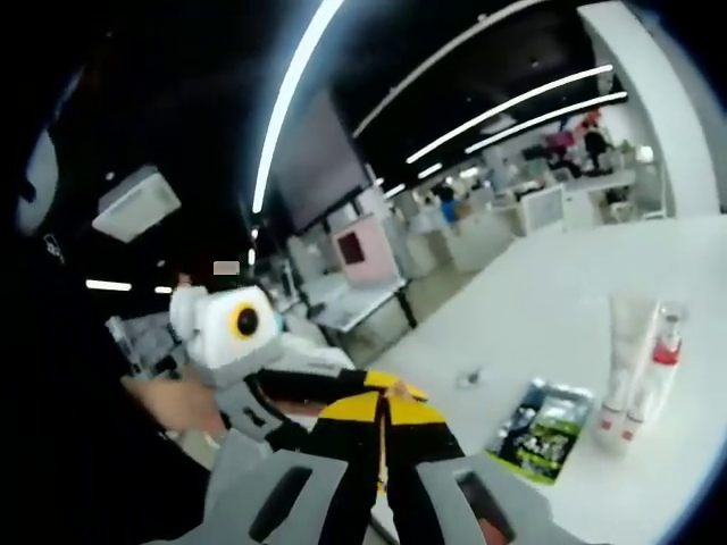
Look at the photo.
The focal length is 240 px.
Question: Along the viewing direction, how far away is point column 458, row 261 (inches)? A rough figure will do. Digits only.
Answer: 115

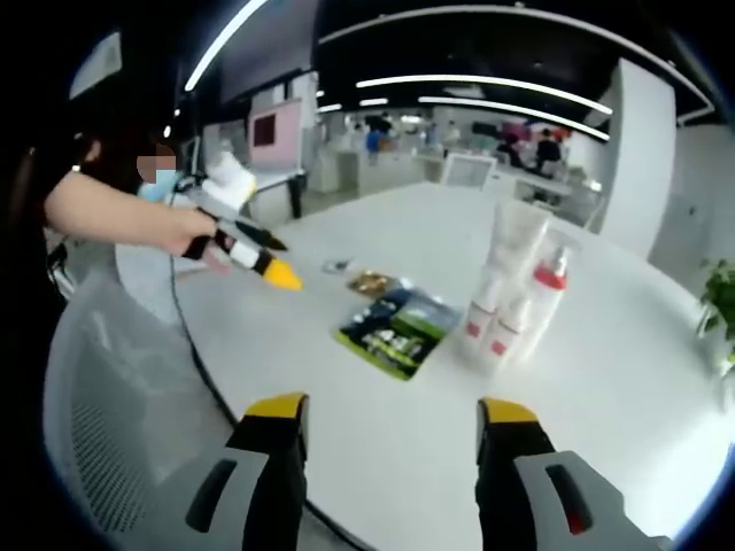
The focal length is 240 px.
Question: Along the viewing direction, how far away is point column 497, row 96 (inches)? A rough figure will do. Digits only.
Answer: 110

